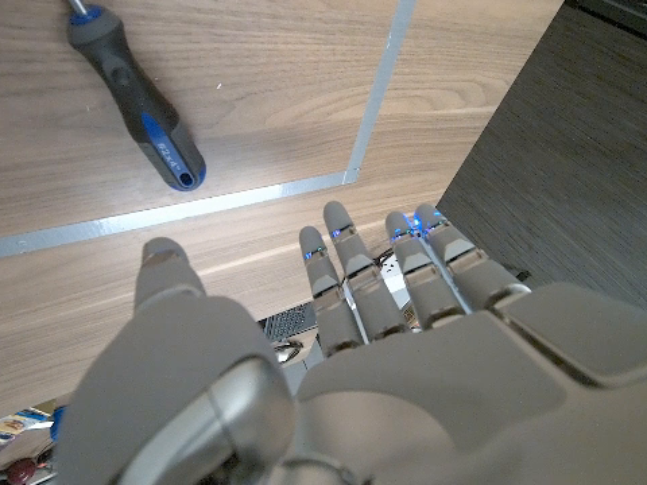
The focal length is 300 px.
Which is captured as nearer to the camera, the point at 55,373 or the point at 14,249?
the point at 14,249

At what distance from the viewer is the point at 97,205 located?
0.734 ft

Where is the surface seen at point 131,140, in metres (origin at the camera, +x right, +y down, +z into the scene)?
(-0.132, -0.064, 0.206)

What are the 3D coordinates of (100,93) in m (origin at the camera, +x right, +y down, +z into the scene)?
(-0.135, -0.082, 0.182)

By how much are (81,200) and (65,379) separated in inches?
9.50

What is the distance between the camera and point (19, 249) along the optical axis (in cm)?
21.6

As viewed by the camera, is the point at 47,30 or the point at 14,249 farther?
the point at 14,249

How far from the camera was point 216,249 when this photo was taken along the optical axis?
1.030 feet

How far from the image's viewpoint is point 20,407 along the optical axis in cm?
32.8

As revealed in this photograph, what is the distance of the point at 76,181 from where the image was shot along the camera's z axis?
0.675 ft

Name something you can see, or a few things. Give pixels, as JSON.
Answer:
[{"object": "screwdriver handle", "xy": [148, 123]}]

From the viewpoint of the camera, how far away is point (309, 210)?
34.0cm

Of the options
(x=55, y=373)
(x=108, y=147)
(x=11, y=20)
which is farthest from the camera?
(x=55, y=373)

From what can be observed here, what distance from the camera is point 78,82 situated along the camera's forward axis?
0.569ft

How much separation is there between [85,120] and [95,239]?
0.304ft

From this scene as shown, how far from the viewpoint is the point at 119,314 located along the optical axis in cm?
30.6

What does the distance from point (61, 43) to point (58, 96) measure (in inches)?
1.07
